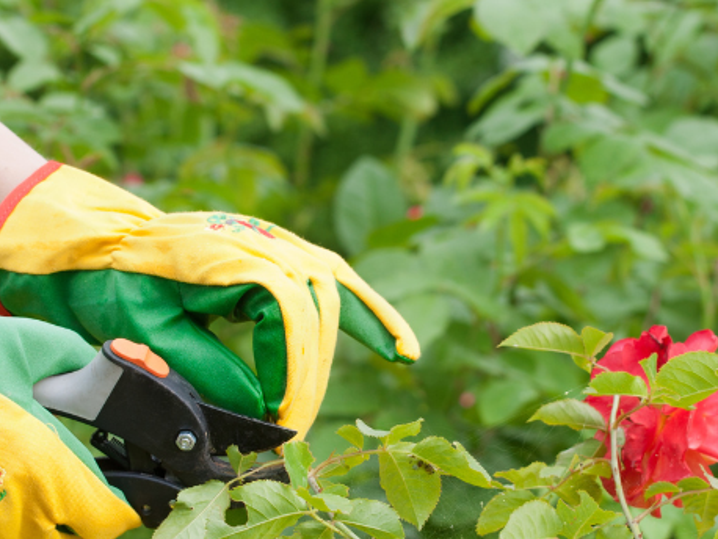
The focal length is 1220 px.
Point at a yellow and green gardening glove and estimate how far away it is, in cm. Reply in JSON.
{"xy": [184, 289], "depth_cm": 57.8}
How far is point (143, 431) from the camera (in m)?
0.53
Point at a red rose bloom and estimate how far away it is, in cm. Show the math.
Position in the image: (670, 425)
Endpoints: (651, 328), (679, 505)
Size in pixels = sqrt((679 - 651)^2 + (505 - 328)^2) = 179 px
True size ≈ 7.8 cm
Depth = focal length * true size / size in pixels = 1220 * 7.8 / 179 = 53.2 cm
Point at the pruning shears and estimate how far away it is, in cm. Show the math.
Position in the image: (152, 426)
Endpoints: (43, 379), (278, 477)
Size in pixels = sqrt((278 - 43)^2 + (477 - 379)^2) = 255 px
True size ≈ 11.1 cm
Depth = focal length * true size / size in pixels = 1220 * 11.1 / 255 = 53.1 cm
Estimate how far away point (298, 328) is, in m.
0.55
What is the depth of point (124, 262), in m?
0.59
